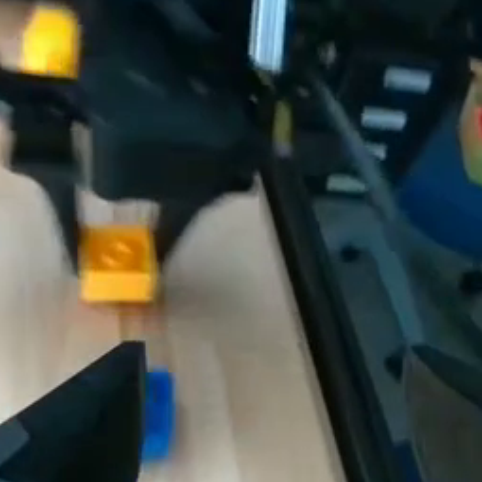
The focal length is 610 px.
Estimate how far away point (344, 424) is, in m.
0.286
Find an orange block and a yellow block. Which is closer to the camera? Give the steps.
Orange block: pixel (116, 246), depth ≈ 29.3 cm
Yellow block: pixel (53, 29), depth ≈ 38.5 cm
Depths: 29.3 < 38.5
Closer: orange block
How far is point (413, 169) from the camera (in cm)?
63.3
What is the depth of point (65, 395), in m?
0.081
